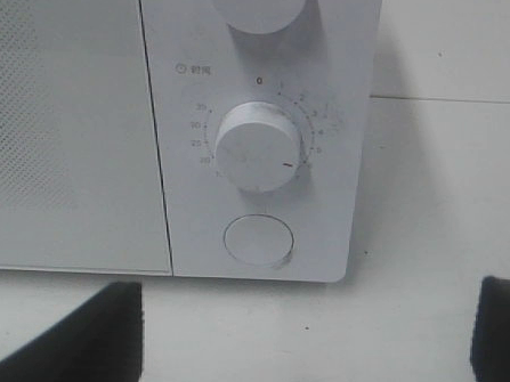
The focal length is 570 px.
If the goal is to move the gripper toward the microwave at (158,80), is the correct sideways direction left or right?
left
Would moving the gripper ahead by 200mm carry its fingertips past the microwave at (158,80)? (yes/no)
yes
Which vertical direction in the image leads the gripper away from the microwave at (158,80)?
down
